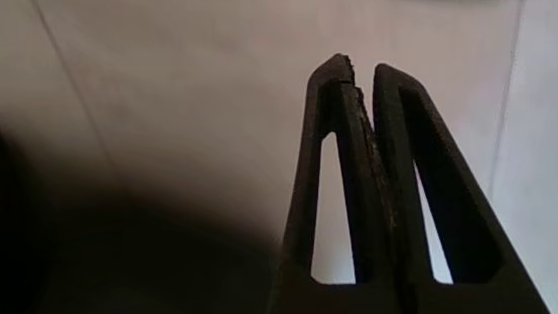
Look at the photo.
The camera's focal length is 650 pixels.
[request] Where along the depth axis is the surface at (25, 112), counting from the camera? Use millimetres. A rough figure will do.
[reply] 477 millimeters.
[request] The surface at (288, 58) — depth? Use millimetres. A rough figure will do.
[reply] 433 millimeters.
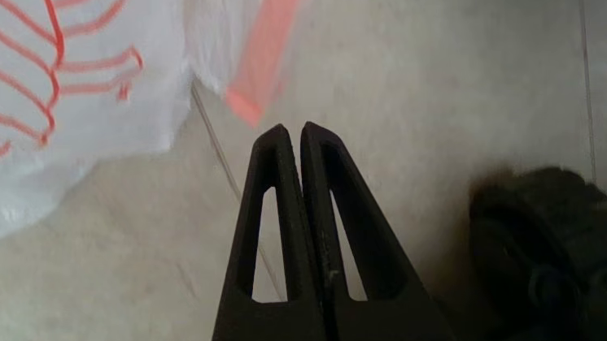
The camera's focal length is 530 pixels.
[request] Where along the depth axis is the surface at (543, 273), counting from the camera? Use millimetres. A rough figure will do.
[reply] 302 millimeters.
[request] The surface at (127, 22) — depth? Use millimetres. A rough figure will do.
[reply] 208 millimeters.
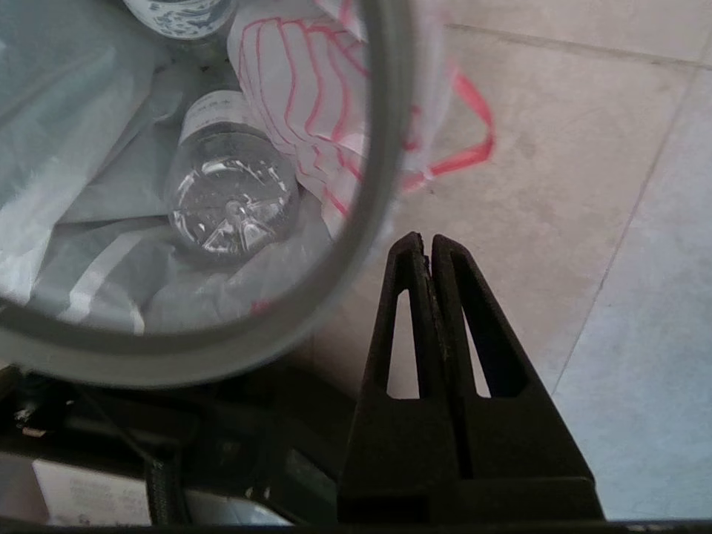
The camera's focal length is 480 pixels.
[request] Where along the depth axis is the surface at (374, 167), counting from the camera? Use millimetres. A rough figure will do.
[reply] 152 millimeters.
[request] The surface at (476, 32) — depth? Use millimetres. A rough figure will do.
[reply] 373 millimeters.
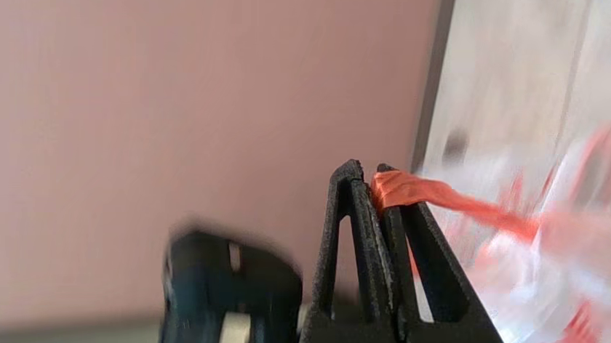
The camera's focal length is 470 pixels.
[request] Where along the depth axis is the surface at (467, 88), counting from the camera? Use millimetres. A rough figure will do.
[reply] 953 millimeters.
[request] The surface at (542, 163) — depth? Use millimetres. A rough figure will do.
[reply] 800 millimeters.
